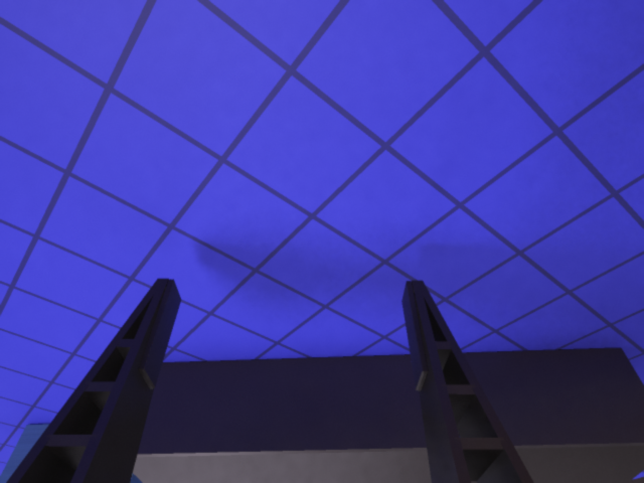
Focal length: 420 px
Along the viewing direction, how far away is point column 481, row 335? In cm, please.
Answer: 18.8 centimeters.
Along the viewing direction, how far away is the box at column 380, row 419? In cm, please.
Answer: 17.6 centimeters.
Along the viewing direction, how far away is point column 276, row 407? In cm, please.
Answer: 18.3 centimeters.
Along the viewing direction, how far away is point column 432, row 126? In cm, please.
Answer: 11.9 centimeters.
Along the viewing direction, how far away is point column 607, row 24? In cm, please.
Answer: 10.1 centimeters.
